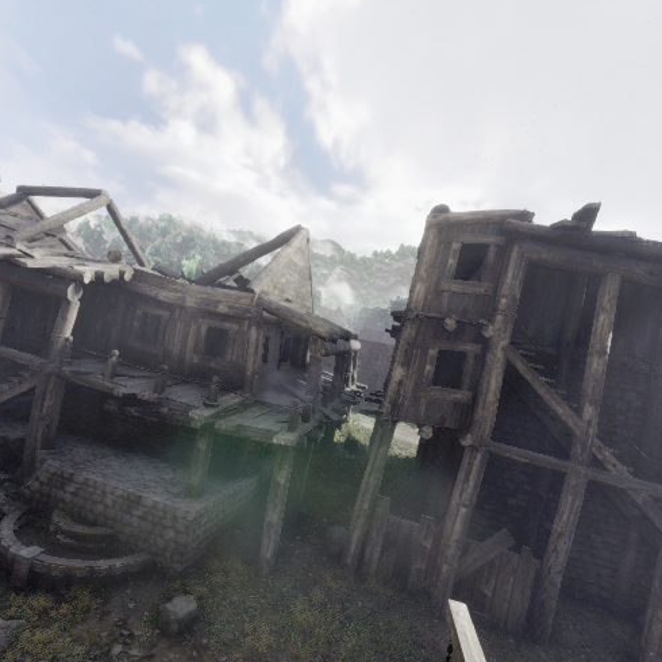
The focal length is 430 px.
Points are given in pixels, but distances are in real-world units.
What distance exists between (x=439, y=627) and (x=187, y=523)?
6327mm

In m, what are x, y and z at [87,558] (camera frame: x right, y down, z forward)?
(-5.49, 5.13, 9.24)

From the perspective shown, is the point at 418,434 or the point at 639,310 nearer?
the point at 639,310

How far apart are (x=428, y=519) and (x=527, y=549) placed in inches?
91.4

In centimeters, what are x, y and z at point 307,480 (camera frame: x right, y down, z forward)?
(-80, 491, 1391)

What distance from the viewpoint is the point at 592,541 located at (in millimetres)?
12181

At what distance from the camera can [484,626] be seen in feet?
33.4

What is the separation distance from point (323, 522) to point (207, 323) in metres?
7.04

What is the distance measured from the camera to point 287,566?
35.1 ft

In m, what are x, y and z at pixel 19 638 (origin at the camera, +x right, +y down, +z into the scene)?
(-5.67, 5.60, 7.37)

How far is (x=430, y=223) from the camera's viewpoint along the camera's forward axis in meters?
11.7

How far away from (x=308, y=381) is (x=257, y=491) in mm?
4119

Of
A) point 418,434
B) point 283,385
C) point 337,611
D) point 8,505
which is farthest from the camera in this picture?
point 418,434

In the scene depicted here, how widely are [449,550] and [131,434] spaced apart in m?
10.0

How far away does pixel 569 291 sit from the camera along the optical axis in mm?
12964

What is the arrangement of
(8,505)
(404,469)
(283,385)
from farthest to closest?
1. (404,469)
2. (283,385)
3. (8,505)

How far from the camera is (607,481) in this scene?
10286mm

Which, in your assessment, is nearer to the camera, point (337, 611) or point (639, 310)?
point (337, 611)

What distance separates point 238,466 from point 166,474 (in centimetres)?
209

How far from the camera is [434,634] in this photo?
9.61 meters

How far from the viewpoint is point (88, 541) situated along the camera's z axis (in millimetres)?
9845

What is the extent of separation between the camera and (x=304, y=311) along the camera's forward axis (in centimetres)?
1644
